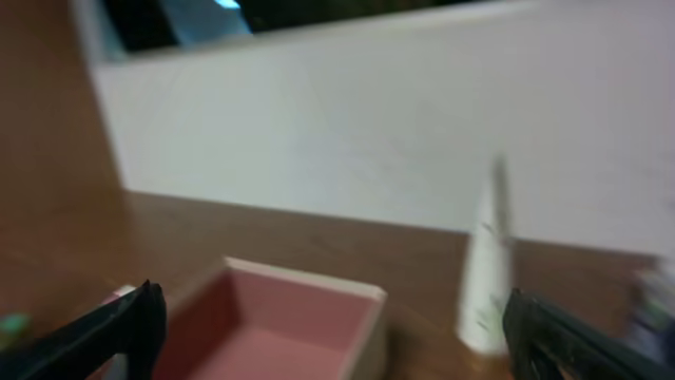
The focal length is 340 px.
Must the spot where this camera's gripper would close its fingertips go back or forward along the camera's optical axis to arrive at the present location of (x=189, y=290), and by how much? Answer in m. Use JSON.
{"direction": "forward", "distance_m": 0.256}

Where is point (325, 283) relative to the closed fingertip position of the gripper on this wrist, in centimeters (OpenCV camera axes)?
(-0.9, 6.0, 24.9)

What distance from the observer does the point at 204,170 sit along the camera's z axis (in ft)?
2.807

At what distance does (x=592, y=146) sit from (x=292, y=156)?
51.6 cm

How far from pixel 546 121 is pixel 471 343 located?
35.9 cm

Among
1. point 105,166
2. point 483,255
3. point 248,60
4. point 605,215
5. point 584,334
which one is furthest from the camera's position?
point 105,166

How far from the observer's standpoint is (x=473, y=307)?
31.0 centimetres

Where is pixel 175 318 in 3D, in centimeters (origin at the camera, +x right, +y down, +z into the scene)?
(-15.5, 12.7, 33.2)

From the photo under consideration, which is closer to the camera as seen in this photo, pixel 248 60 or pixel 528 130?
pixel 528 130

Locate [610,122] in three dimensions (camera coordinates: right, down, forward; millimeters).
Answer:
(386, -92, 474)

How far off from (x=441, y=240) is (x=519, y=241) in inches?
4.92

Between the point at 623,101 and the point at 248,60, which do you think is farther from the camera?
the point at 248,60

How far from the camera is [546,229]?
555 millimetres

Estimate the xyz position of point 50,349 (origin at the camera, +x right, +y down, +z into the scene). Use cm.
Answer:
(-5.3, 3.0, 6.4)

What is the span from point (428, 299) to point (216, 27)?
695mm

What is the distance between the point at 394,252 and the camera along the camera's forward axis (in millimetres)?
559

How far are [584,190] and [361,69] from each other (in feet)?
1.325

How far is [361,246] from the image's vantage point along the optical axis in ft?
1.926

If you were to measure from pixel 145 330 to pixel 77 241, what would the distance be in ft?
2.548

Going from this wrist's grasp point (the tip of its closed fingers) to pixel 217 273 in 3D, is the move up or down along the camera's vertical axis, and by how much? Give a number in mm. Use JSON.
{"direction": "down", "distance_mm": 60}

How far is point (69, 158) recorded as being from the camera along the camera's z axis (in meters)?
0.899

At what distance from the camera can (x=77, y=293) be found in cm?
51.3

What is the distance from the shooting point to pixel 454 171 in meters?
0.588

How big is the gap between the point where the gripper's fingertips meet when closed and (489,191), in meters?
0.220

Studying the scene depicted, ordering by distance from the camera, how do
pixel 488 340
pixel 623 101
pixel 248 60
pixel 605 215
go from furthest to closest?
pixel 248 60
pixel 605 215
pixel 623 101
pixel 488 340

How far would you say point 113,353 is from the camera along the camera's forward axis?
74 mm
